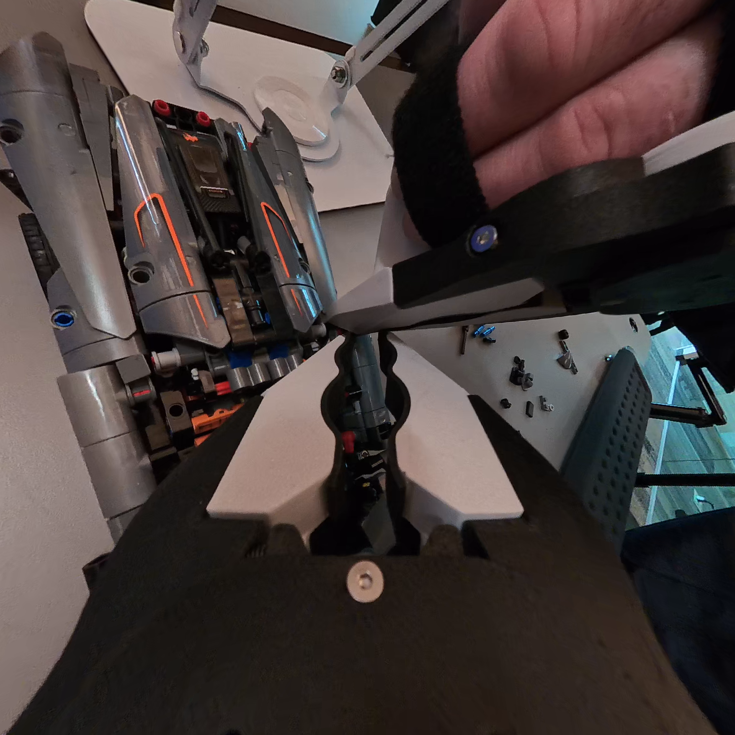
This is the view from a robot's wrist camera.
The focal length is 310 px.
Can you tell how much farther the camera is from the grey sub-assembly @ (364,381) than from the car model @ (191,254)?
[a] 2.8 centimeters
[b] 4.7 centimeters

[b]

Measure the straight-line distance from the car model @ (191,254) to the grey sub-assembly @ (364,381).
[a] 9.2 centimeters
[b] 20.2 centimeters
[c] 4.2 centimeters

[a]

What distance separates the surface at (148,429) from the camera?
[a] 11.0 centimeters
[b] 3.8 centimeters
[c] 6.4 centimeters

[a]

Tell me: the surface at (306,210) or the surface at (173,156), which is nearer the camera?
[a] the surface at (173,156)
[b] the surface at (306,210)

[a]

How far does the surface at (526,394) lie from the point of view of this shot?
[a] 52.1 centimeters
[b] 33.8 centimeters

[b]

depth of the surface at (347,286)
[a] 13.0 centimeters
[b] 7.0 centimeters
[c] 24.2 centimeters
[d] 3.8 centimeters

[c]

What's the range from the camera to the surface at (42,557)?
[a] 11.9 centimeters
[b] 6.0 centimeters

[a]

